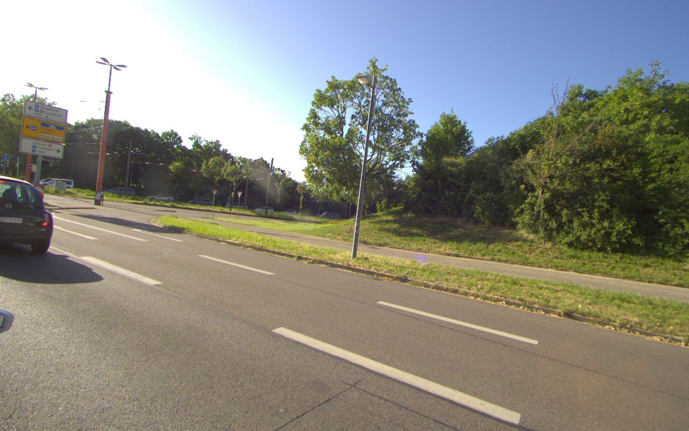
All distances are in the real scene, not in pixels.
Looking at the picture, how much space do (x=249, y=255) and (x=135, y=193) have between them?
5651 cm

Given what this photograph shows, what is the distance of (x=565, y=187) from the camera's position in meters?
16.0

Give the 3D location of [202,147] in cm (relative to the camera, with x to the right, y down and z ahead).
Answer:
(-3186, -1655, 7846)

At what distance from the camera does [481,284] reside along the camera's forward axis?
9882 mm

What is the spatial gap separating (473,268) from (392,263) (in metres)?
3.24

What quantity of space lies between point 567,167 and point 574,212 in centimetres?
217

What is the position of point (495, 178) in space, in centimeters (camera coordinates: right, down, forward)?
(886, -268, 2101)

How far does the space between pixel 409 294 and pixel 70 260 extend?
24.8ft

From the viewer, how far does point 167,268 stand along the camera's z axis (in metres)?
8.03

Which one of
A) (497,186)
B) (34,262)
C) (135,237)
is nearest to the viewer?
(34,262)

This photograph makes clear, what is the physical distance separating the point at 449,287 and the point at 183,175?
251ft

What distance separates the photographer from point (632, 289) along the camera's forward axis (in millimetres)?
10817

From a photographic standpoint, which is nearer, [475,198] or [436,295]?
[436,295]

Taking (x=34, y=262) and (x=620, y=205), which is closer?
(x=34, y=262)

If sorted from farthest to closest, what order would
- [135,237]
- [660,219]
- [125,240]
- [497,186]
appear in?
[497,186] → [660,219] → [135,237] → [125,240]

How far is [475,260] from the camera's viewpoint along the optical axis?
1547 centimetres

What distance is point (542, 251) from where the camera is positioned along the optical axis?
16.0 meters

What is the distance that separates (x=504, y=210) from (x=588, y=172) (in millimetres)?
4515

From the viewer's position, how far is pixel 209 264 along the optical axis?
365 inches

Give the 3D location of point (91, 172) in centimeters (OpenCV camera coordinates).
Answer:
(-4723, -942, 6562)

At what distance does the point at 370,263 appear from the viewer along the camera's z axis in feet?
38.3

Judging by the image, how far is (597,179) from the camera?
53.1ft

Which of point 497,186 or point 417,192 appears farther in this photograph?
point 417,192
